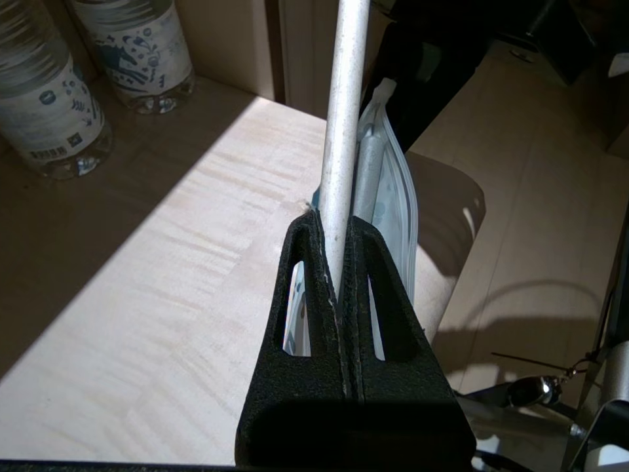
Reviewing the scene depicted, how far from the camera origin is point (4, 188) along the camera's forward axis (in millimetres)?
312

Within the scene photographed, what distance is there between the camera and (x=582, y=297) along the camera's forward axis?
3.432 feet

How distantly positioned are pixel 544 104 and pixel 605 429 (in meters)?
1.318

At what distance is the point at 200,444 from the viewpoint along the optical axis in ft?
0.729

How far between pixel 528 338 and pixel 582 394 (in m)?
0.677

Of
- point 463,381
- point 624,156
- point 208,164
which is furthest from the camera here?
point 624,156

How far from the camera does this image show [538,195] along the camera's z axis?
120.6cm

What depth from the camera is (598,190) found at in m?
1.230

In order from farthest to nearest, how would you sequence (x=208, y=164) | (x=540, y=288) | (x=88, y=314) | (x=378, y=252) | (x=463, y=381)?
1. (x=540, y=288)
2. (x=463, y=381)
3. (x=208, y=164)
4. (x=88, y=314)
5. (x=378, y=252)

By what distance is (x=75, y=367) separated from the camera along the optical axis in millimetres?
241

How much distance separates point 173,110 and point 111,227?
0.399 ft

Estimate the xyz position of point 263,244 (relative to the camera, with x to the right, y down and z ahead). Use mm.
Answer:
(-35, 6, 290)

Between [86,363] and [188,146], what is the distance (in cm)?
17.7

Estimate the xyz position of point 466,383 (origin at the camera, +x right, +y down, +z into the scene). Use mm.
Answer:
(326, 317, 924)

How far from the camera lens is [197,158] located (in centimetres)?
33.0

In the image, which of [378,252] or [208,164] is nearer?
[378,252]

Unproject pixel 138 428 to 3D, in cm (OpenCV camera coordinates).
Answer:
(-9.6, 10.4, 22.5)

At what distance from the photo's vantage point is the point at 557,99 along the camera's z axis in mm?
1415

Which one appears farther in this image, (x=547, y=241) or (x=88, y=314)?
(x=547, y=241)

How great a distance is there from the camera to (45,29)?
0.252m

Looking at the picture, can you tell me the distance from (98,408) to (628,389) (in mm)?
370

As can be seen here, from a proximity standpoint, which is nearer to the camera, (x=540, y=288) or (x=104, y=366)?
(x=104, y=366)

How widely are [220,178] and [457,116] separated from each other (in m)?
1.195
